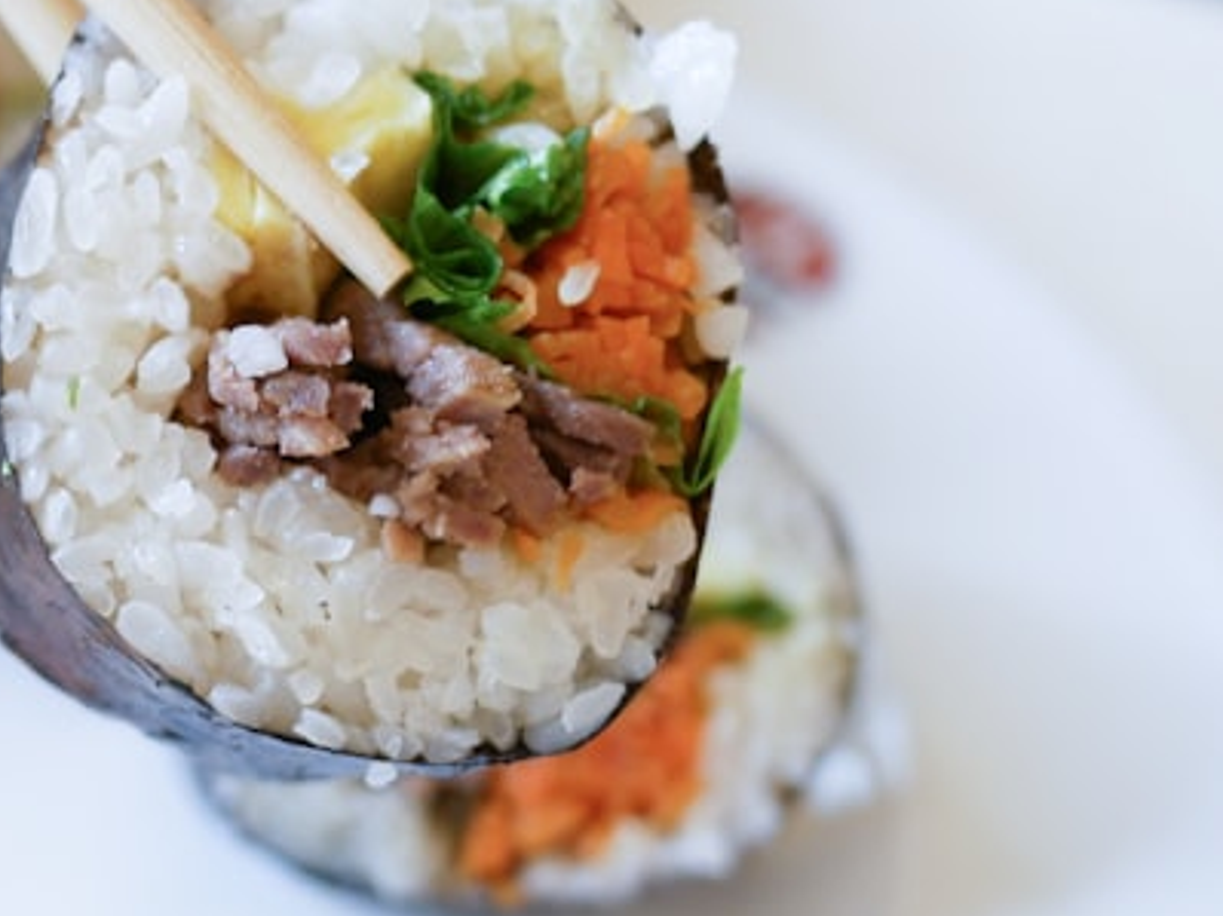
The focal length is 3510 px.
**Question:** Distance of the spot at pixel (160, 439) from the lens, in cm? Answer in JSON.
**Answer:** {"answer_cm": 21.4}

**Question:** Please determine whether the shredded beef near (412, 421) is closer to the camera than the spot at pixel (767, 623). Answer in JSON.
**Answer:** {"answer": true}

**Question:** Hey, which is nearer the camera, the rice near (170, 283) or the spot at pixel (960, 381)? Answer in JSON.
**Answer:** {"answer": "rice near (170, 283)"}

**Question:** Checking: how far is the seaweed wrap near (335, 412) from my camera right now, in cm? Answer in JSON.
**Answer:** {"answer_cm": 21.0}

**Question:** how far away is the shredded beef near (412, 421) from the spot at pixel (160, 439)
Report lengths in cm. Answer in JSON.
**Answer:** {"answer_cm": 1.5}

